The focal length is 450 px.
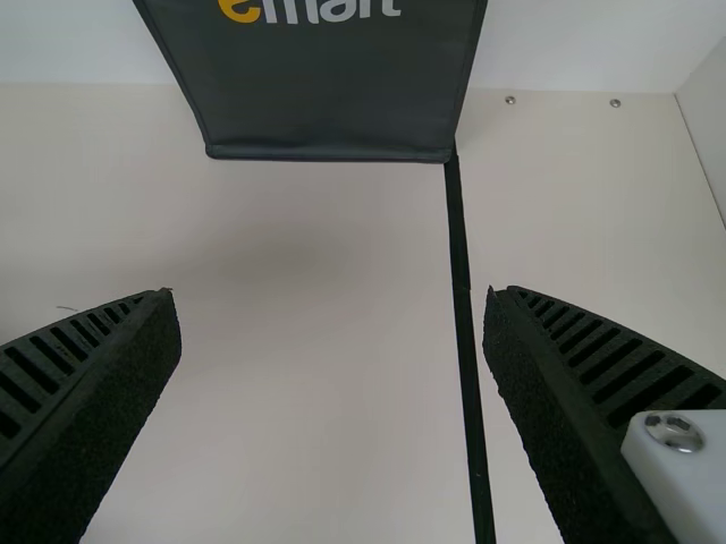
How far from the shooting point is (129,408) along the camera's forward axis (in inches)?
3.50

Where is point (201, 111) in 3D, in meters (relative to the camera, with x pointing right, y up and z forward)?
(-0.176, 0.173, 0.479)

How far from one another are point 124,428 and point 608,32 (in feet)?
2.050

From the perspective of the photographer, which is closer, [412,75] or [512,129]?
[412,75]

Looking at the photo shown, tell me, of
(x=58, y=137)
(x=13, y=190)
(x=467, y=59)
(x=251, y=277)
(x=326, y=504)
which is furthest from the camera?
(x=58, y=137)

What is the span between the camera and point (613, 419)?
0.072 meters

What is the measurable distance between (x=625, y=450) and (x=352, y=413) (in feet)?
1.208

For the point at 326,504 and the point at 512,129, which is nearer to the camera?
the point at 326,504

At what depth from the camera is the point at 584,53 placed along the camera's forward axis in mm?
541

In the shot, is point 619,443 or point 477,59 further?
point 477,59

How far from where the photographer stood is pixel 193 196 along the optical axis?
0.513 meters

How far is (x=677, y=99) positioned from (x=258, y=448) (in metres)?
0.667

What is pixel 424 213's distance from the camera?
0.507m

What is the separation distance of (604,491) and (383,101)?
454 millimetres

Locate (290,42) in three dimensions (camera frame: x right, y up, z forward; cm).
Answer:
(-6.6, 20.6, 39.7)

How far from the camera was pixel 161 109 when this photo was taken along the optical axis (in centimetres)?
56.9

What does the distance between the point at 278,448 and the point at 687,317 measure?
431mm

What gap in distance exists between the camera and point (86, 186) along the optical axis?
1.700 ft

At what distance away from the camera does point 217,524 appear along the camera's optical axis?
0.374 meters

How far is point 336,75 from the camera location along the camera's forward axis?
0.431 meters

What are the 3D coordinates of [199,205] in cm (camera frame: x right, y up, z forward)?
(-18.8, 7.5, 50.8)

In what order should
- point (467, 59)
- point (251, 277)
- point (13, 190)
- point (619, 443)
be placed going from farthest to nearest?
1. point (13, 190)
2. point (251, 277)
3. point (467, 59)
4. point (619, 443)
